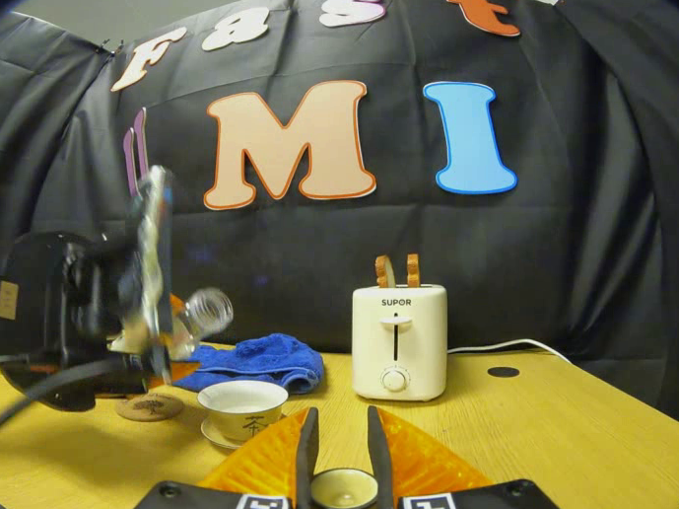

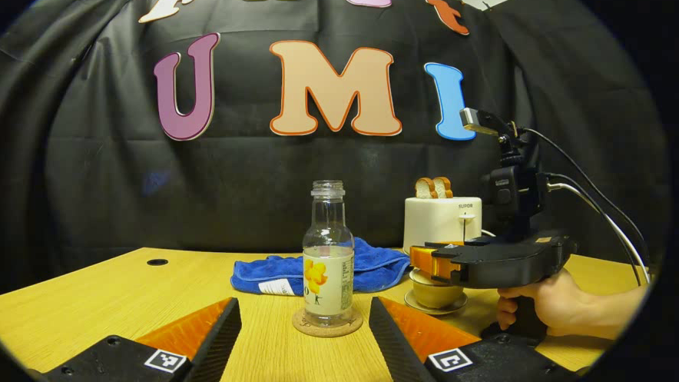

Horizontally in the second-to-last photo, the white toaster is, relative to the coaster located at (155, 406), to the right.
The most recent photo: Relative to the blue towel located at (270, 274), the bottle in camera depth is closer.
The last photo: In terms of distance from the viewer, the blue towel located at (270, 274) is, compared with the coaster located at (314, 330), farther.
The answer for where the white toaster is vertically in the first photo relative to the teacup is up.
